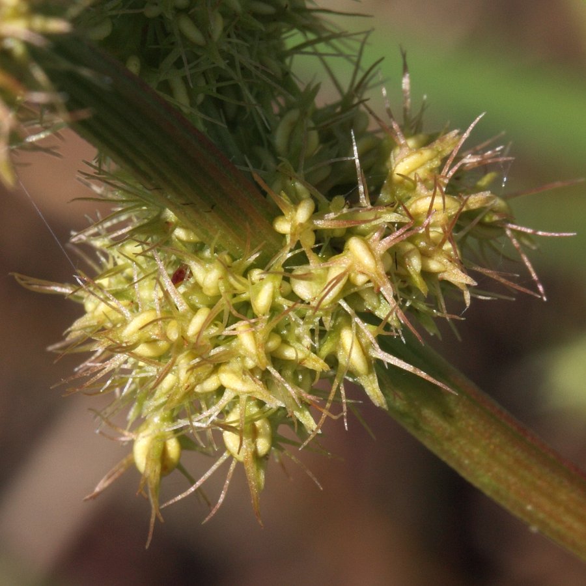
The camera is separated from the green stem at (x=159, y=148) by 3 centimetres.
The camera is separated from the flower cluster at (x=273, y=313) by 3 centimetres.
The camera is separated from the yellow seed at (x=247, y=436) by 3 centimetres.
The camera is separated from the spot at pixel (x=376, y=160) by 4 centimetres.
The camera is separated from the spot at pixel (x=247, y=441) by 3 centimetres.
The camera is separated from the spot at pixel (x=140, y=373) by 4 centimetres.
